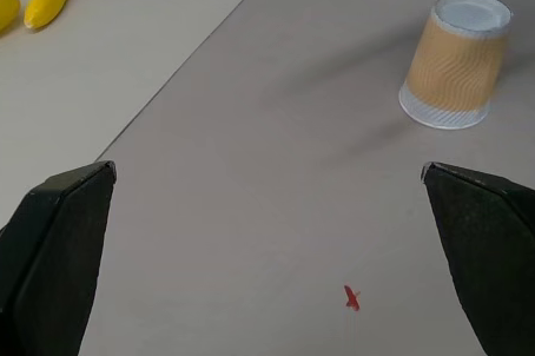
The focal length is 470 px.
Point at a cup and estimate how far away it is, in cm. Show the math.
Pixel: (449, 83)
Endpoints: (416, 50), (497, 72)
Size in the image = sqrt((497 - 416)^2 + (72 - 50)^2) = 84 px
Actual size: about 5.8 cm
Depth = focal length * actual size / size in the image = 470 * 5.8 / 84 = 32.5 cm
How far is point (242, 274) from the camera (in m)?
0.291
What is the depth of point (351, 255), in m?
0.292
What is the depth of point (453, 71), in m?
0.327
